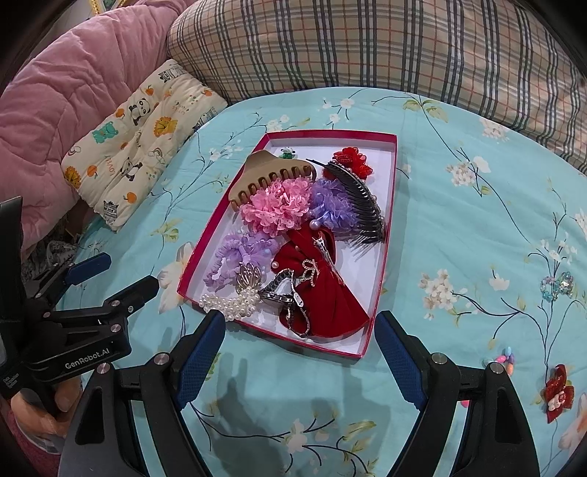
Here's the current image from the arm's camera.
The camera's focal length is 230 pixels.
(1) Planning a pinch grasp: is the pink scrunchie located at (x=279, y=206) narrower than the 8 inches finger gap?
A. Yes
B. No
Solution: A
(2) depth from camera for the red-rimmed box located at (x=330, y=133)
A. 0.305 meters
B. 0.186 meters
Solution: A
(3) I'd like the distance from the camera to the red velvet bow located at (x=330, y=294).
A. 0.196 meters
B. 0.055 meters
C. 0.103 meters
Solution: A
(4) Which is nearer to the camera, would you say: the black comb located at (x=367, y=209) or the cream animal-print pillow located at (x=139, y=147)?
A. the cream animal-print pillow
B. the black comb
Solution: B
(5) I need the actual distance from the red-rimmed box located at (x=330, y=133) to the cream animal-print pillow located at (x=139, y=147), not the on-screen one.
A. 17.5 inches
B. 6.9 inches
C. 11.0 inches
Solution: A
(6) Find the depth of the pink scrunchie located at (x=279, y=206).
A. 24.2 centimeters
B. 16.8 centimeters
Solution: A
